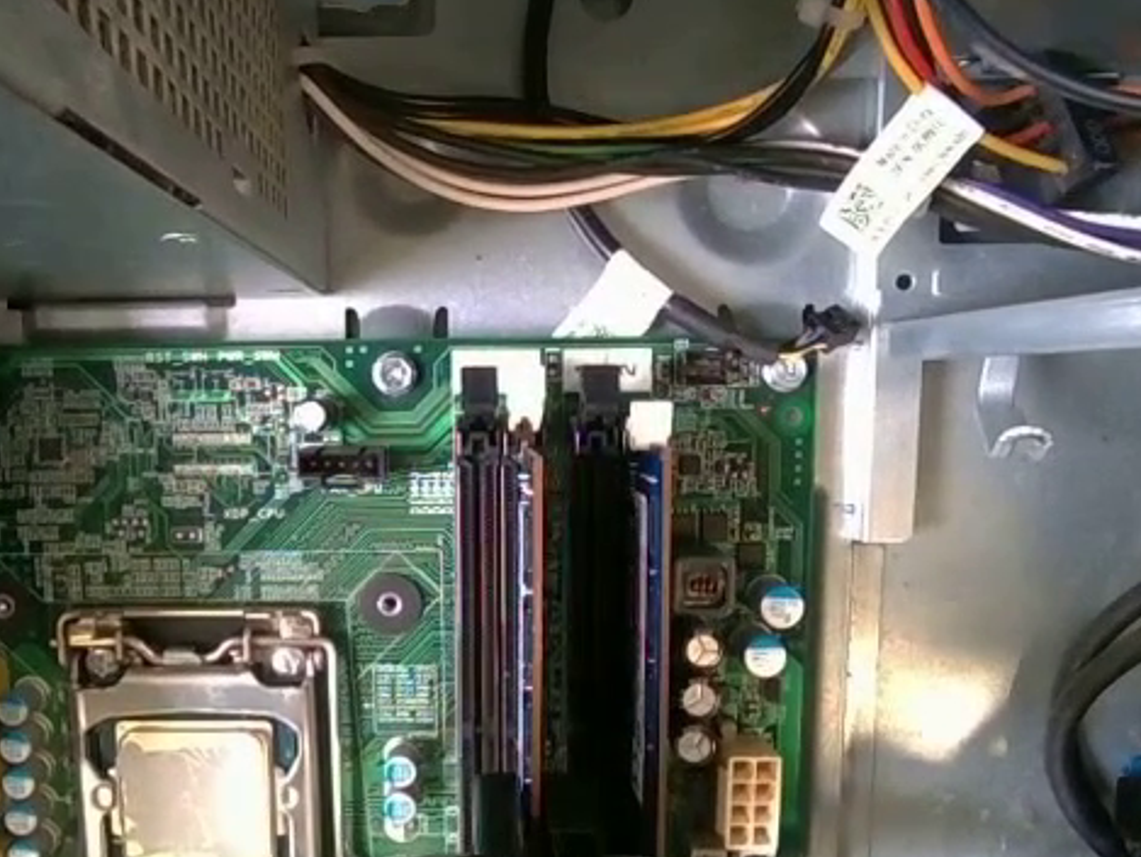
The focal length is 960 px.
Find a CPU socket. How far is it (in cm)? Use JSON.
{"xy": [203, 709], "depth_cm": 18.3}
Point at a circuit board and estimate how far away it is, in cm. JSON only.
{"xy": [20, 602], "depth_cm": 18.4}
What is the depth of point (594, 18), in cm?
17.8
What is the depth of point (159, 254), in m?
0.13
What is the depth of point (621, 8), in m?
0.18
